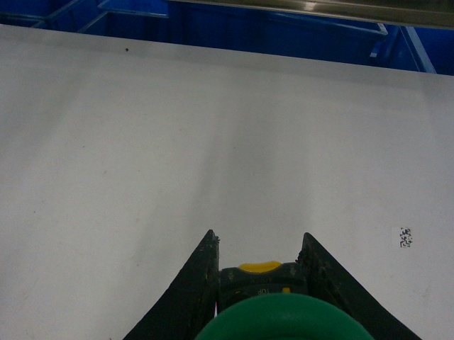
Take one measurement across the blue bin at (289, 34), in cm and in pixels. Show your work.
Actual size: about 46.6 cm
Edge pixels: (170, 21), (375, 44)
Apparent size = sqrt((375 - 170)^2 + (44 - 21)^2) = 206 px
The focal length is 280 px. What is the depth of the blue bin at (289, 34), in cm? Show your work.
Distance = focal length * actual size / apparent size = 280 * 46.6 / 206 = 63.3 cm
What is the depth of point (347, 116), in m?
0.32
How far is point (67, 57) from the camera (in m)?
0.37
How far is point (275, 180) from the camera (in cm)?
27.4
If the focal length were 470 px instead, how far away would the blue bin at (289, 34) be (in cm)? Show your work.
Distance = focal length * actual size / apparent size = 470 * 46.6 / 206 = 106.3 cm
